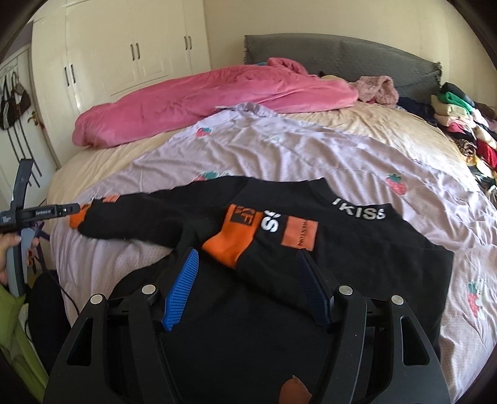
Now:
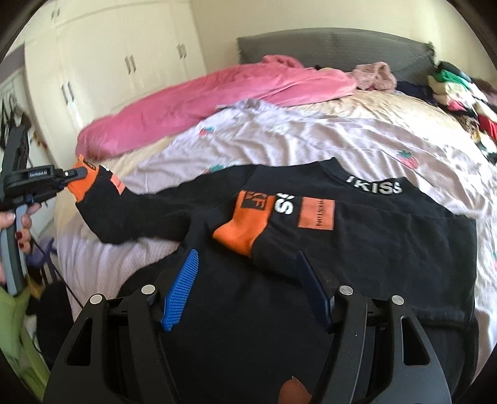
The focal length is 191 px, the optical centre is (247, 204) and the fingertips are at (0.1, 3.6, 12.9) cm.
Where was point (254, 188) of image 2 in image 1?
[243, 203]
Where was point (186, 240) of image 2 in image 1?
[177, 247]
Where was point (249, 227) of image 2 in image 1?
[236, 242]
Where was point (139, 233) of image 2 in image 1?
[132, 234]
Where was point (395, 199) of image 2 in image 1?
[377, 225]
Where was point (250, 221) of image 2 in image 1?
[237, 236]
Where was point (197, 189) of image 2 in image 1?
[190, 196]
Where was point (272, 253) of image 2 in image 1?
[254, 268]
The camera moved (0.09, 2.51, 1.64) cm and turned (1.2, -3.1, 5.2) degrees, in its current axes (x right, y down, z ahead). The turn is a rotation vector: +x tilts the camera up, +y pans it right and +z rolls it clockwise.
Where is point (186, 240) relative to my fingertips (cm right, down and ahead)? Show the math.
In image 1: (177, 247)
Lens distortion: too large to triangulate
Estimated depth ≈ 20.4 cm
Right of the camera ≈ -6.8 cm
Down from the camera ≈ 4.1 cm
Offset = (right, down, depth) - fingertips = (-6.8, 4.1, 20.4) - (0.1, 3.6, 12.9) = (-6.9, 0.5, 7.5) cm
Is that point where the fingertips would close? no
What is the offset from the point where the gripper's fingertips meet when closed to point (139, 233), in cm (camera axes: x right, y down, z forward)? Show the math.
In image 1: (132, 234)
Lens distortion: too large to triangulate
Estimated depth ≈ 23.9 cm
Right of the camera ≈ -15.3 cm
Down from the camera ≈ 4.2 cm
Offset = (right, down, depth) - fingertips = (-15.3, 4.2, 23.9) - (0.1, 3.6, 12.9) = (-15.4, 0.6, 11.0) cm
Is that point where the fingertips would close? no
